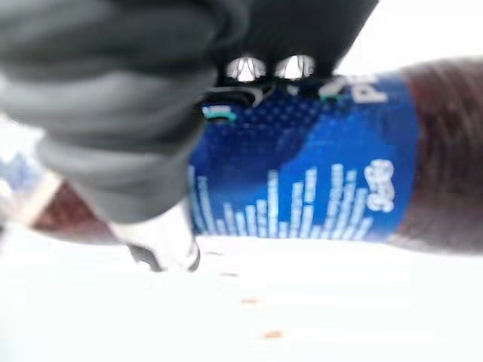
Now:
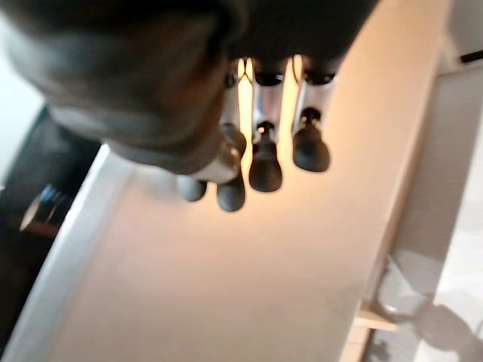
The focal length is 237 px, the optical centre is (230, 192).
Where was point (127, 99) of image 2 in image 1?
on the gripper
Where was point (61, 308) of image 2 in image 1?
out of view
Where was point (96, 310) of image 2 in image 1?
out of view
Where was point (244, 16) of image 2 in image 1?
on the gripper
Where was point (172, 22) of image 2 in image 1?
on the gripper
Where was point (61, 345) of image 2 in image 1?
out of view
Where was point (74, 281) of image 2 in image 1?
out of view
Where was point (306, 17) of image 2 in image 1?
on the gripper
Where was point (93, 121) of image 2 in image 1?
moved
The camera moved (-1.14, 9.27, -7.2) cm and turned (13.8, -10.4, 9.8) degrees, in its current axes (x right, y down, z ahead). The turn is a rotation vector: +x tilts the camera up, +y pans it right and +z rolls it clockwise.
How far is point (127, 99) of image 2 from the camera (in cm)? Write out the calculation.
Same point in image 1: it moves with the camera, so can't triangulate
Depth by eye ≈ 4.2 cm
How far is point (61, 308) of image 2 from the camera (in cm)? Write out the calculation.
Same point in image 1: out of view, so can't triangulate
Depth by eye ≈ 13.0 cm
